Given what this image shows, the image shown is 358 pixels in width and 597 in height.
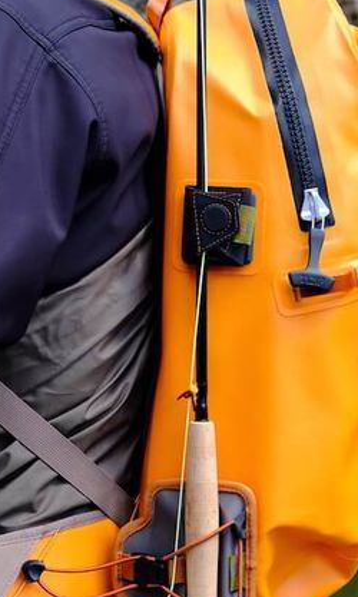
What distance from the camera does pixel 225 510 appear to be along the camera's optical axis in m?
1.67

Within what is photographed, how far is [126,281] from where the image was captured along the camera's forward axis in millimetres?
1715

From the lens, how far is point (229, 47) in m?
1.74

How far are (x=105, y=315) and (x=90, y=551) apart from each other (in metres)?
0.34

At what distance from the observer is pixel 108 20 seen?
1675 mm

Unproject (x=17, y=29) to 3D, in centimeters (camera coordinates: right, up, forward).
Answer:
(-20, 34, 152)

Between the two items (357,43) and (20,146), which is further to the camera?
(357,43)

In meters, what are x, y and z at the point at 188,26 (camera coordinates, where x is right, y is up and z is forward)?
(0.01, 0.40, 1.78)

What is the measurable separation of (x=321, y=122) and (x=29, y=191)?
45 cm

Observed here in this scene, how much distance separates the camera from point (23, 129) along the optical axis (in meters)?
1.47

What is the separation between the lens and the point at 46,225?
1.49 m

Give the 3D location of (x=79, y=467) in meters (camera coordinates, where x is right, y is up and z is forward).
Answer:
(-0.14, -0.24, 1.69)

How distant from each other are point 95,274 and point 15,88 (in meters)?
0.30

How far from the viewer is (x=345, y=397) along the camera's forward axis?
170 cm

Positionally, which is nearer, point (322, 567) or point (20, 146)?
point (20, 146)

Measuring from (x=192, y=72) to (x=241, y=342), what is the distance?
0.39 m

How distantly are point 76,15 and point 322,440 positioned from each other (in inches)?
26.5

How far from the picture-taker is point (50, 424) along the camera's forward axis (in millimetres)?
1655

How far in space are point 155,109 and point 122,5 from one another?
20 centimetres

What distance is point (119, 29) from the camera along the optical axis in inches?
67.1
